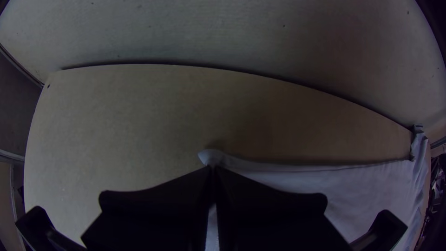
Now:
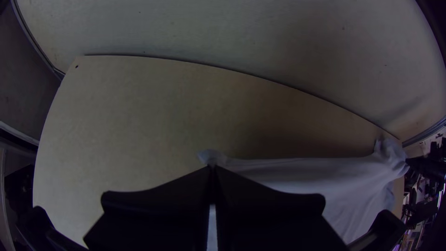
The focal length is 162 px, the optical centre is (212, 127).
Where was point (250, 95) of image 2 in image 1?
[279, 115]
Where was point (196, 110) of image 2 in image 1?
[185, 152]
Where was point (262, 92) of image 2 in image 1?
[297, 108]
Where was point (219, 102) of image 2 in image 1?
[227, 134]
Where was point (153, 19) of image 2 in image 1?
[111, 8]
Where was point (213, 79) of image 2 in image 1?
[216, 90]
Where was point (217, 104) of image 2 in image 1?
[223, 139]
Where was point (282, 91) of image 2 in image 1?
[325, 103]
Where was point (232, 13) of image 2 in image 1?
out of view
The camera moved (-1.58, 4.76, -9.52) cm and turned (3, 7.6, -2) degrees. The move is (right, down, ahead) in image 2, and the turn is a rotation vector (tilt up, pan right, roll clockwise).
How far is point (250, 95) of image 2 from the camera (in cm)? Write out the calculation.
In image 1: (279, 115)
Lens distortion: too large to triangulate
Depth ≈ 23.8 cm
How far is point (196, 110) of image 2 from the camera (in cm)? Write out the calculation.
In image 1: (185, 152)
Lens distortion: small
With the camera's turn undone = (185, 152) rotated by (-3, -7.6, 2) degrees = (161, 160)
Parallax in y = 160 - 110 = 50 px
Pixels from centre = 160 - 127 = 33 px
Depth = (focal length * move down - pixels from centre * move ahead) / parallax = (162 * 4.76 - 33 * (-9.52)) / 50 = (771.12 - (-314.16)) / 50 = 1085.28 / 50 = 21.7 cm
